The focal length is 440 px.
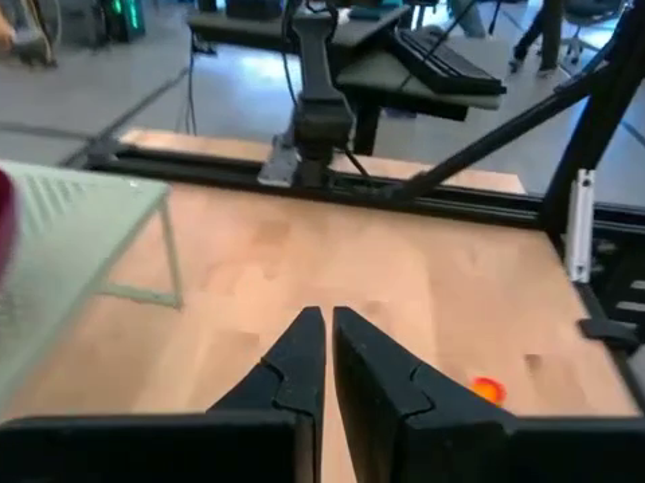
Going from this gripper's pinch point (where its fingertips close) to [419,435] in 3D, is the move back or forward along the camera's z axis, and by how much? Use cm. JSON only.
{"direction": "back", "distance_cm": 5.5}

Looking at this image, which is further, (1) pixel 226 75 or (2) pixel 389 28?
(1) pixel 226 75

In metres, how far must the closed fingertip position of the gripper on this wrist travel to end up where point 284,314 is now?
0.386

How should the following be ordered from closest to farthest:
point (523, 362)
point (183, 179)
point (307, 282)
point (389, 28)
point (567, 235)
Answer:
point (523, 362), point (307, 282), point (567, 235), point (183, 179), point (389, 28)

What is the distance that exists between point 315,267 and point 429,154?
1.845m

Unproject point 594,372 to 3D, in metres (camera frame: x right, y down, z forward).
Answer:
(0.279, 0.136, 0.470)

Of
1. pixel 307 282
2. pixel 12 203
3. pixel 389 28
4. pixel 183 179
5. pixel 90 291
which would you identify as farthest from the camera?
pixel 389 28

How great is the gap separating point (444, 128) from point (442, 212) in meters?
2.009

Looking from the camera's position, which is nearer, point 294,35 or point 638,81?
point 638,81

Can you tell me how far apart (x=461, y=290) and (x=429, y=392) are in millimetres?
514

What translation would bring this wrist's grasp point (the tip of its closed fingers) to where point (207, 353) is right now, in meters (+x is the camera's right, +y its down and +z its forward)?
(-0.118, 0.094, 0.324)

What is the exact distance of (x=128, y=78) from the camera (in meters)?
3.305

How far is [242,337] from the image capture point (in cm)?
45.6

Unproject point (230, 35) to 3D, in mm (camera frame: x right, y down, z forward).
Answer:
(-228, -507, 1054)

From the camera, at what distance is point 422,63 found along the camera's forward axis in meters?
0.999

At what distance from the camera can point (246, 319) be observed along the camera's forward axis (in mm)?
476

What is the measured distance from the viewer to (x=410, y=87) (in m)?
0.982

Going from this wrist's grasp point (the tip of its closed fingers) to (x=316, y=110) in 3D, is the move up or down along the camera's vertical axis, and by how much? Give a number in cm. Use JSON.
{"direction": "up", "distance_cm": 20.8}

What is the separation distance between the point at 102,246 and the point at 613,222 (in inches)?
28.76

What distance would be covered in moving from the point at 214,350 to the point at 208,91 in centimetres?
313.2

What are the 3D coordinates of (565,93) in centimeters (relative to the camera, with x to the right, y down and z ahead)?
(30.5, -18.8, 57.8)

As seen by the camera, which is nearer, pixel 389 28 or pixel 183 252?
pixel 183 252

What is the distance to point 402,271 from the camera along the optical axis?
0.571 metres

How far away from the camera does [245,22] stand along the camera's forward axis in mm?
1058

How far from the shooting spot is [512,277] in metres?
0.585

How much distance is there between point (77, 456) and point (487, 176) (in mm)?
841

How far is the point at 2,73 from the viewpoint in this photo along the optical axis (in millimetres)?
3184
